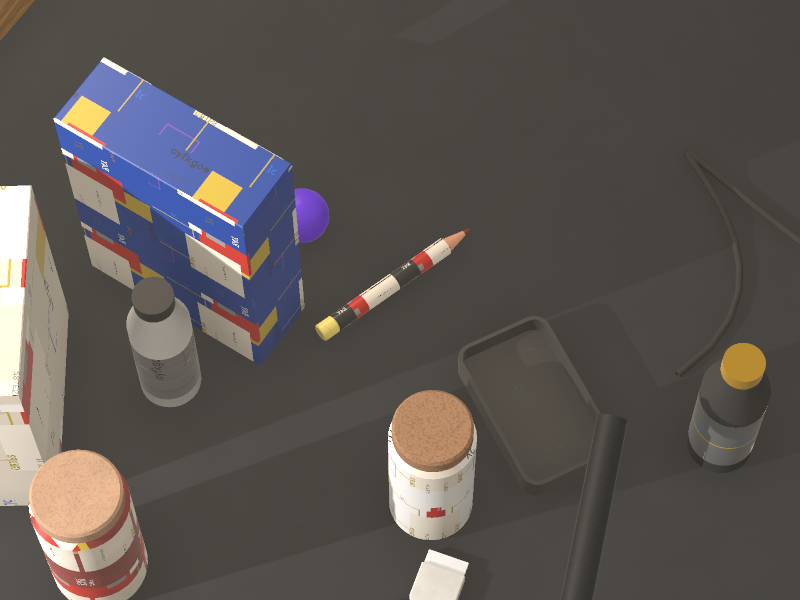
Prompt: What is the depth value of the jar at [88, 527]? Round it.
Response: 1.6m

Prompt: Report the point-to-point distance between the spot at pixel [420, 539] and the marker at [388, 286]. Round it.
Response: 0.2m

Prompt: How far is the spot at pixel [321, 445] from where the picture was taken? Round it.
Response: 1.8m

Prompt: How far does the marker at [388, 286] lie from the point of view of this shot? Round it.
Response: 1.8m

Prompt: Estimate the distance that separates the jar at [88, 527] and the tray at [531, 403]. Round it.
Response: 0.4m

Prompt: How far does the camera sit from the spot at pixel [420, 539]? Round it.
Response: 1.7m

